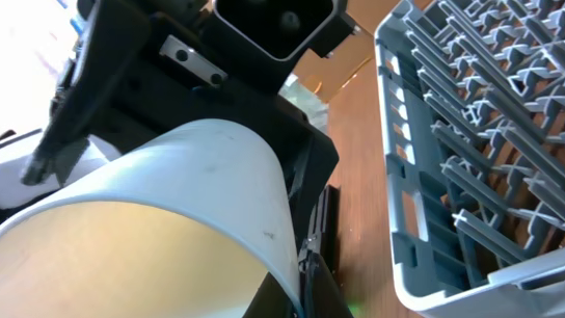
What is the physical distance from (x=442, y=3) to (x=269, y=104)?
1.233 feet

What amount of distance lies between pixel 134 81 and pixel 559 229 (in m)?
0.311

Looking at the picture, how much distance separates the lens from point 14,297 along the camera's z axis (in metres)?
0.089

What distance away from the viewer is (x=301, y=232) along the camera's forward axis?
14.3 centimetres

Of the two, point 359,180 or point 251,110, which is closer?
point 251,110

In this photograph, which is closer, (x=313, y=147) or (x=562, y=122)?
(x=313, y=147)

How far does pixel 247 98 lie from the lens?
168 millimetres

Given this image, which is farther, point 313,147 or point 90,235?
point 313,147

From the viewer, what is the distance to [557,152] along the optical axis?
0.940ft

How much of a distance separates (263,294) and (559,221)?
10.75 inches

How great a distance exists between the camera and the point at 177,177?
3.07 inches

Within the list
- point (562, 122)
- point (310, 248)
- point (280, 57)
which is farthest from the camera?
point (310, 248)

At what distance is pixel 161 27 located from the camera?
15.7 centimetres

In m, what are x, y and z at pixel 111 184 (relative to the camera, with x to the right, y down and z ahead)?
(-0.036, 0.005, 0.072)

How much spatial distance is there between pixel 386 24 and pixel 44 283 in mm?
578

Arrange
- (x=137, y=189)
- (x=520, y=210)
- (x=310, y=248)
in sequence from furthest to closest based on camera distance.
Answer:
(x=310, y=248)
(x=520, y=210)
(x=137, y=189)

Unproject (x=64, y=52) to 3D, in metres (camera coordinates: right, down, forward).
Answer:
(-0.609, -0.299, 0.961)

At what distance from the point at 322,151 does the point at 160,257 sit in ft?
0.299

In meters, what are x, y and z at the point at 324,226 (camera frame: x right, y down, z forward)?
(0.068, 0.107, 0.538)

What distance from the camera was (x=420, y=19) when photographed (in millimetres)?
536

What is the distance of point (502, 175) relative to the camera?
0.325 meters

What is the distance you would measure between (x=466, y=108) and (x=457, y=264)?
201 millimetres

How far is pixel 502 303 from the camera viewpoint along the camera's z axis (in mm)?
191
